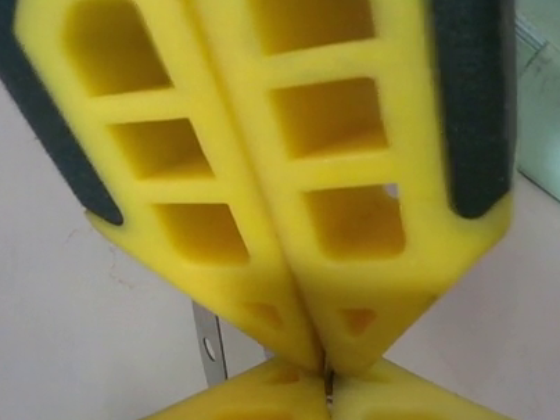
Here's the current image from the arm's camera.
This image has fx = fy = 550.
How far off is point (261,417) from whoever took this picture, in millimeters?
~73 millimeters
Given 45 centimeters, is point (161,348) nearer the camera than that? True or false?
true
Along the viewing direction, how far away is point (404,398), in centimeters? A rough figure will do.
~7 centimeters
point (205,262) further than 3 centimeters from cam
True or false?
true
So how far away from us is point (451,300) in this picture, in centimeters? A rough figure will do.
~28 centimeters
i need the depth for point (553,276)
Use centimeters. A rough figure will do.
~32 centimeters
